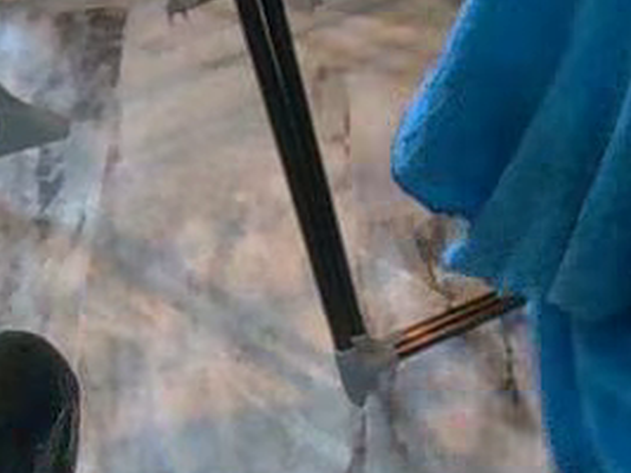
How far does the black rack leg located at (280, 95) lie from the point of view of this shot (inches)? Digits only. 30.6
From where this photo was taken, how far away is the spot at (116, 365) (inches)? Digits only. 39.2
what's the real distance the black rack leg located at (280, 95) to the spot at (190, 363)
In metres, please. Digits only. 0.337
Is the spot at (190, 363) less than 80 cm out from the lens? Nope.
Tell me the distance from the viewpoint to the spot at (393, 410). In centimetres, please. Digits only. 93.9
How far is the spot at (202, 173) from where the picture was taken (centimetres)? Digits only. 115.9
